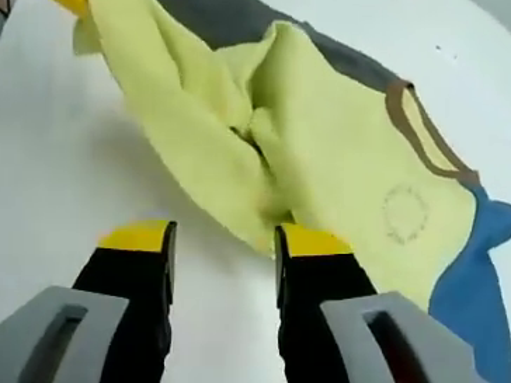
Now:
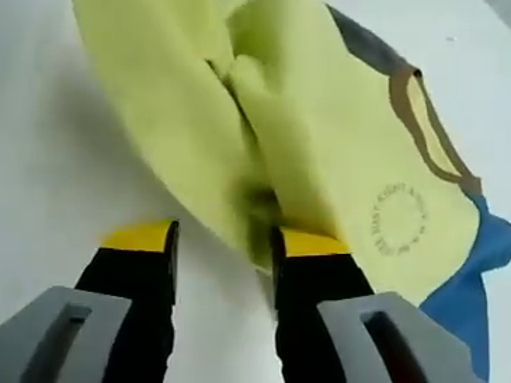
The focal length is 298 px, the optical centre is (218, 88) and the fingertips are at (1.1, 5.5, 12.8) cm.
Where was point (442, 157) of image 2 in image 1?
[439, 157]
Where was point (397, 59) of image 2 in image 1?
[391, 76]
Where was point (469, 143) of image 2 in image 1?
[464, 140]
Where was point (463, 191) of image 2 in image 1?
[462, 184]
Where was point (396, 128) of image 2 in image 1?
[395, 138]
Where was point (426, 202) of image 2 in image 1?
[426, 197]
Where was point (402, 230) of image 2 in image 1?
[408, 222]
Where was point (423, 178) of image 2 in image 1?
[422, 178]
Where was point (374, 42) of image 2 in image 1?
[367, 66]
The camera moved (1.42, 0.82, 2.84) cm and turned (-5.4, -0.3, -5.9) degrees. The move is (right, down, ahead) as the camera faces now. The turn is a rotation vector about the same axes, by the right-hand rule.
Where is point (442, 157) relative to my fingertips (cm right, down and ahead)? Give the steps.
Match in image 1: (439, 157)
Lens distortion: too large to triangulate
Depth ≈ 18.5 cm
Right of the camera ≈ 18.0 cm
Down from the camera ≈ 5.6 cm
Offset = (right, down, depth) - fingertips = (18.0, 5.6, 18.5) - (1.1, 5.5, 12.8) = (16.9, 0.1, 5.7) cm
If I closed now, would that point be between the fingertips? no
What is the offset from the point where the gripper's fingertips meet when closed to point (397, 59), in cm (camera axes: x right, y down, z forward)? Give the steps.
Match in image 1: (391, 76)
Lens distortion: too large to triangulate
Depth ≈ 26.0 cm
Right of the camera ≈ 18.0 cm
Down from the camera ≈ -2.9 cm
Offset = (right, down, depth) - fingertips = (18.0, -2.9, 26.0) - (1.1, 5.5, 12.8) = (16.9, -8.4, 13.2) cm
If I closed now, would that point be between the fingertips? no
